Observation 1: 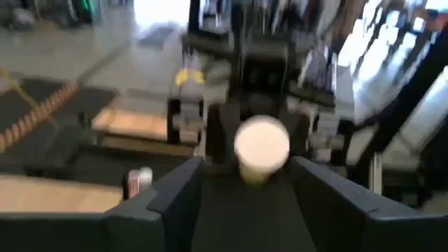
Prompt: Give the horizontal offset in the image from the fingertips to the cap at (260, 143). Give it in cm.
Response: 0.7 right

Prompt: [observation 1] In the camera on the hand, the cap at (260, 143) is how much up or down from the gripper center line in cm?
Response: 1.0 up

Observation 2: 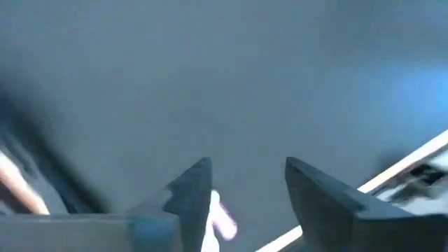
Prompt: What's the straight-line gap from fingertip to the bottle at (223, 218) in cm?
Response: 23.5

